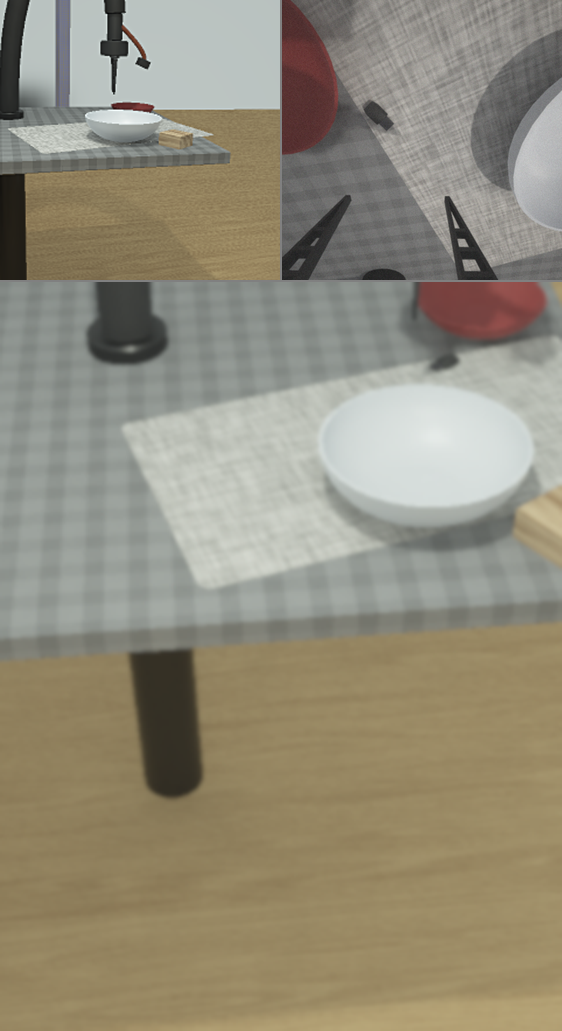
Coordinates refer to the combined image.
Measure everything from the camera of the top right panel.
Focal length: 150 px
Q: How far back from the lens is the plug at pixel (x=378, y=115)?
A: Around 16.1 cm
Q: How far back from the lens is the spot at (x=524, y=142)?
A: Around 12.4 cm
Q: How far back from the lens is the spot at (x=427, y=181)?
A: Around 20.8 cm
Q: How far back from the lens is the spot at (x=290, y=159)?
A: Around 19.1 cm
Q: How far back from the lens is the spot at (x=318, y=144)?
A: Around 18.4 cm
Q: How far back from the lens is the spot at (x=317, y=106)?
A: Around 16.0 cm
